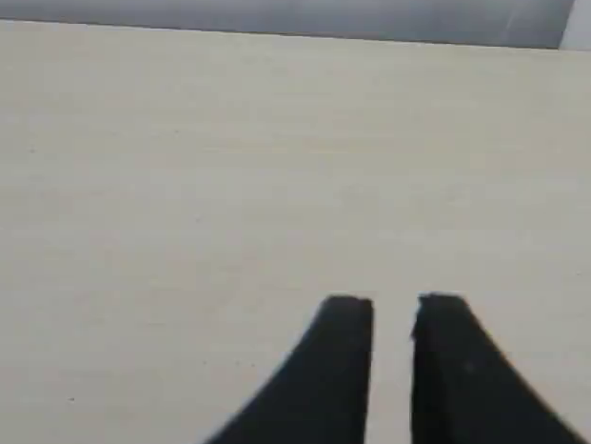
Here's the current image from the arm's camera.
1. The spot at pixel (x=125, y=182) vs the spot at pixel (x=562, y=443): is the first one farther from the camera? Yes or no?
yes
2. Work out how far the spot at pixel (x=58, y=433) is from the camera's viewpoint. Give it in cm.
34.1cm
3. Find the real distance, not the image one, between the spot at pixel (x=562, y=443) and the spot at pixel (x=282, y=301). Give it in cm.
33.5cm
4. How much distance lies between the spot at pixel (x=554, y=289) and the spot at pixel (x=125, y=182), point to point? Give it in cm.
24.2cm
